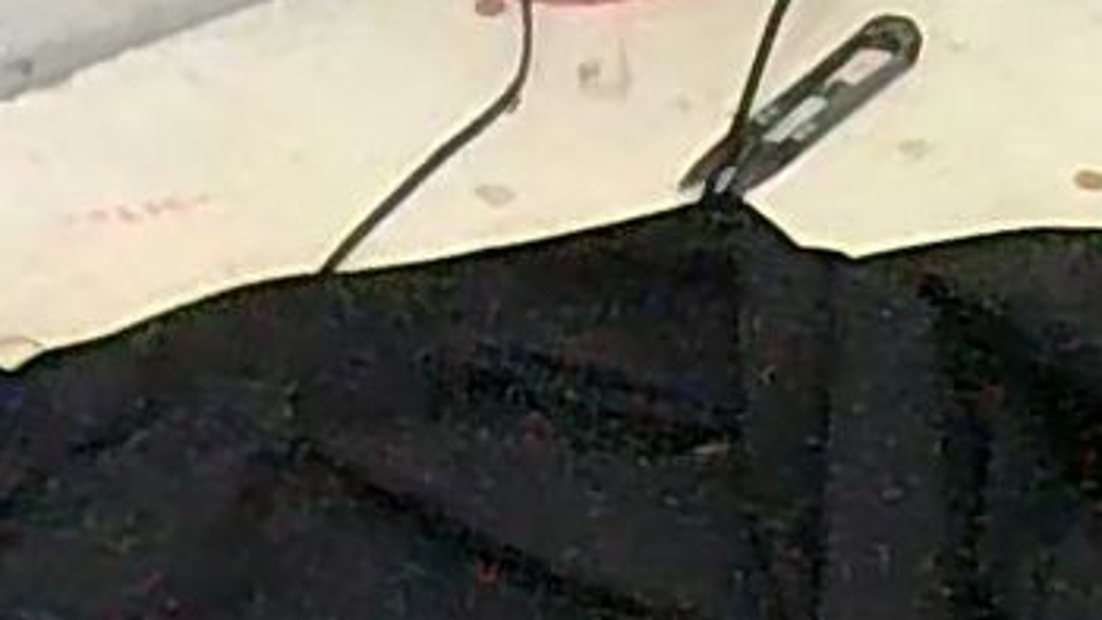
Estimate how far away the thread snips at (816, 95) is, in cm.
62.7
